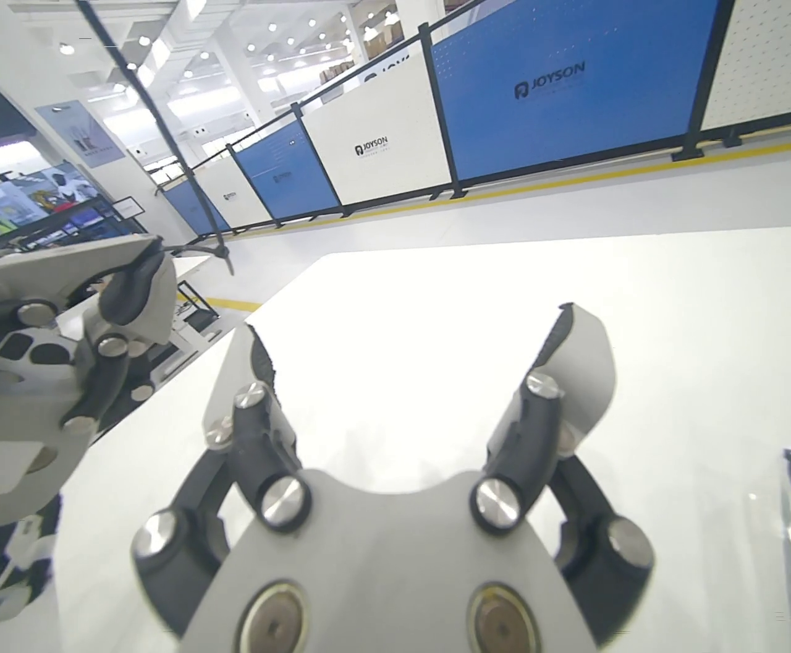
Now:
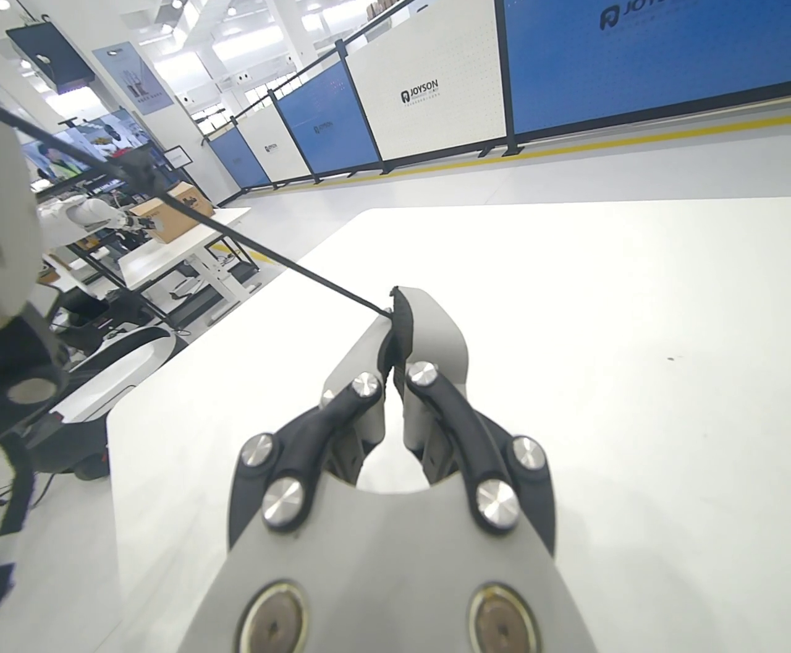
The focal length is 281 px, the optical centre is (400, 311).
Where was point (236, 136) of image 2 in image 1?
[193, 186]
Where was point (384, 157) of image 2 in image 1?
[343, 202]
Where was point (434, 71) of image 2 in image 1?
[383, 129]
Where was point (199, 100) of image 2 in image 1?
[152, 152]
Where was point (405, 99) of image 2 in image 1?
[359, 152]
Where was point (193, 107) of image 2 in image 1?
[146, 159]
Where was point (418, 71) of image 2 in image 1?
[369, 129]
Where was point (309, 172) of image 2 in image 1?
[270, 217]
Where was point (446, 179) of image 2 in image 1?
[402, 220]
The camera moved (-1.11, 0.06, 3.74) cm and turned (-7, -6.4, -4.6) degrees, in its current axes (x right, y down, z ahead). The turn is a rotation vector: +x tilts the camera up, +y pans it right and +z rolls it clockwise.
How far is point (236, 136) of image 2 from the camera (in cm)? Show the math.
In image 1: (193, 186)
Lens distortion: small
Corrected for the turn = (193, 186) rotated by (7, 6.4, 4.6) degrees = (238, 138)
Disparity in x = 238 - 236 = 2 px, too small to triangulate
Depth by eye ~ 395.9 cm
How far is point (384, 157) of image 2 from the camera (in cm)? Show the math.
In image 1: (343, 202)
Lens distortion: small
Corrected for the turn = (343, 202) rotated by (7, 6.4, 4.6) degrees = (383, 159)
Disparity in y = 159 - 157 = 2 px, too small to triangulate
Depth by eye ~ 290.1 cm
